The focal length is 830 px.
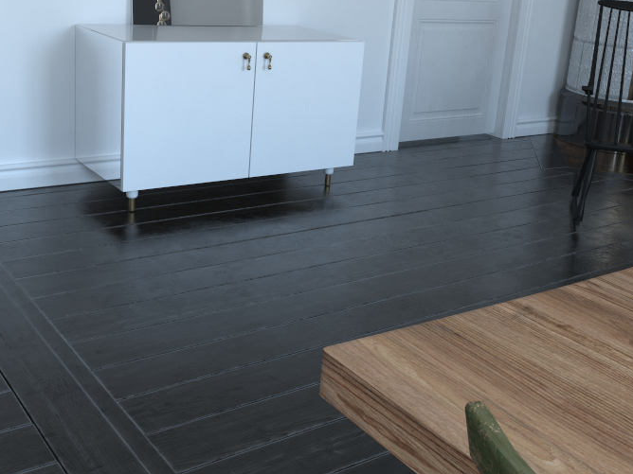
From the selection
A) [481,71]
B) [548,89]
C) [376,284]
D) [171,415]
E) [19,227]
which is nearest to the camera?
[171,415]

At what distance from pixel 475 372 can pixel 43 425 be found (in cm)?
140

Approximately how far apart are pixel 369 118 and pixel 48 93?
73.9 inches

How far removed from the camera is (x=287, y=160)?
12.7 ft

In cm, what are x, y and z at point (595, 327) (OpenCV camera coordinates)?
(38, 12, 113)

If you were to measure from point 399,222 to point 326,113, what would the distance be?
0.64m

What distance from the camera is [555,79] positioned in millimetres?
5681

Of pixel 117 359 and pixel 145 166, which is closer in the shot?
pixel 117 359

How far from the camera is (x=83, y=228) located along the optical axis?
334 centimetres

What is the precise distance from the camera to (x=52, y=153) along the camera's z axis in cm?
378

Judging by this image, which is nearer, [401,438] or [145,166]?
[401,438]

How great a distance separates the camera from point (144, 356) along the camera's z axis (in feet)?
7.93

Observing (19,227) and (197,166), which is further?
(197,166)

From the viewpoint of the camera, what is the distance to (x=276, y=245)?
333 centimetres

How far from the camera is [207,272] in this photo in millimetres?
3021

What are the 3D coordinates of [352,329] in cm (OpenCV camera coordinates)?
(11, 29, 268)

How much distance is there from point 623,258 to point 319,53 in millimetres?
1596

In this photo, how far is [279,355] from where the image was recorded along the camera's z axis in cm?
248

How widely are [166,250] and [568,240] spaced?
68.4 inches

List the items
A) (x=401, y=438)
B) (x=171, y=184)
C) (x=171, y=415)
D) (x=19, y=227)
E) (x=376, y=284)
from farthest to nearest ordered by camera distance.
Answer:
(x=171, y=184)
(x=19, y=227)
(x=376, y=284)
(x=171, y=415)
(x=401, y=438)

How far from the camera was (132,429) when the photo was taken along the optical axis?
2076 mm

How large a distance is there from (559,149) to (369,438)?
3.71 meters

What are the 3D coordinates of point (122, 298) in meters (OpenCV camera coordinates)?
(-0.63, 0.20, 2.76)
